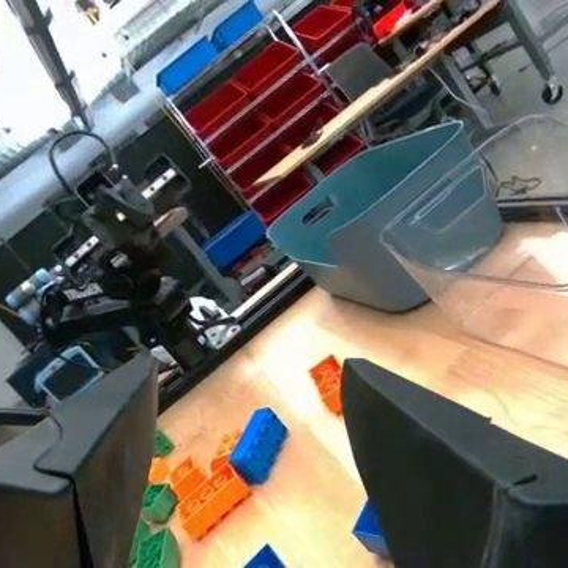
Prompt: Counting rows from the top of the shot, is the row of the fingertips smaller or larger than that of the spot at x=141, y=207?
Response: Larger

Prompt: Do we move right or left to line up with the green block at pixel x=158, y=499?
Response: Left

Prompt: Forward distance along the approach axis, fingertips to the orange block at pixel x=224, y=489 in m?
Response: Approximately 0.255 m

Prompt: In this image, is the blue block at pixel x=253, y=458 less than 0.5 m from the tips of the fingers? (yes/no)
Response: Yes

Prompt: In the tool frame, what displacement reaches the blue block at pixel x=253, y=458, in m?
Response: 0.028 m to the right, 0.241 m down and 0.271 m forward

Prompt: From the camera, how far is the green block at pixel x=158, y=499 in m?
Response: Approximately 0.504 m

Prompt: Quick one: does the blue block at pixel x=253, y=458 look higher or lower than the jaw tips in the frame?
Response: Lower

